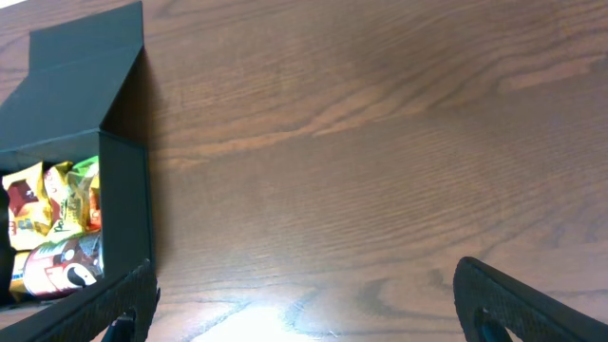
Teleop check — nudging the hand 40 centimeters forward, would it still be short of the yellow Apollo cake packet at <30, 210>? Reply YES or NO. NO
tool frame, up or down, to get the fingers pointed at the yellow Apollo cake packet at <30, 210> down
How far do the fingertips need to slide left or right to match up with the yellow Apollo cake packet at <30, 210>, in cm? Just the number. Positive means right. -34.4
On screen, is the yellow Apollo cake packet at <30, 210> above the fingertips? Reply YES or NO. YES
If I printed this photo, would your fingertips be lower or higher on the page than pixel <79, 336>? higher
